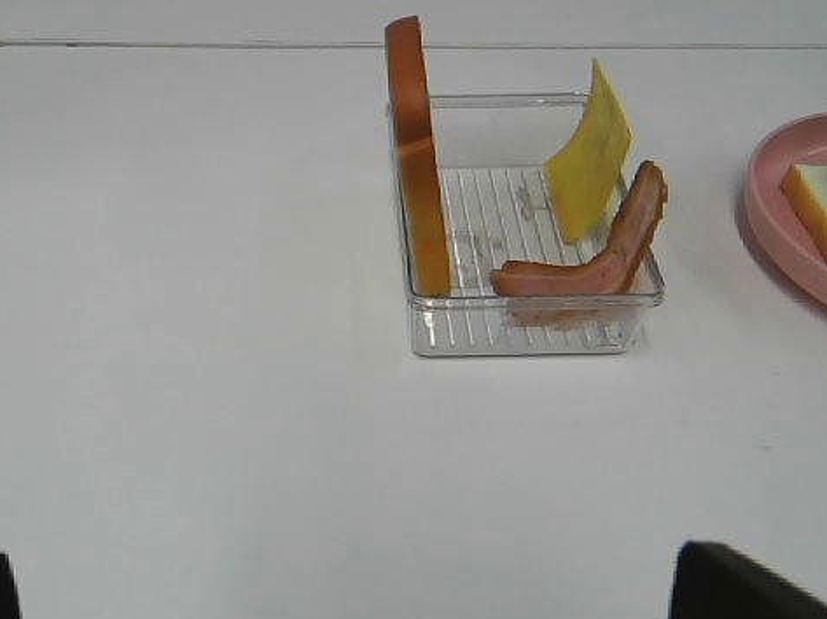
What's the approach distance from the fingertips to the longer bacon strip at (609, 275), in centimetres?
Approximately 37.8 centimetres.
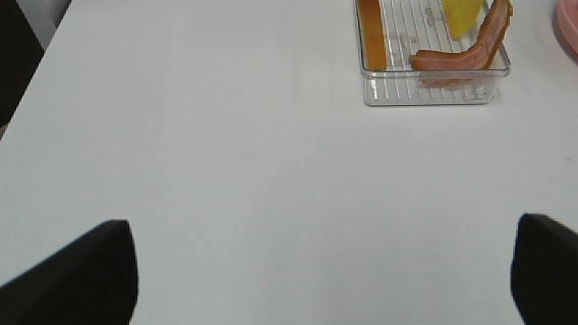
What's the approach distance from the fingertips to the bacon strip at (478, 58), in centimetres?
Approximately 38.2 centimetres.
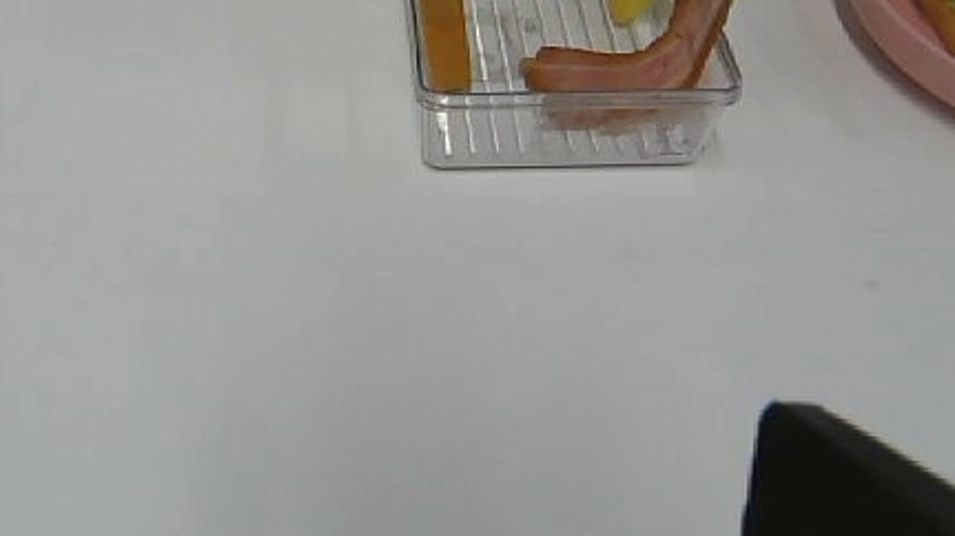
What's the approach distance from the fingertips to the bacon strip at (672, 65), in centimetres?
Approximately 37.8 centimetres.
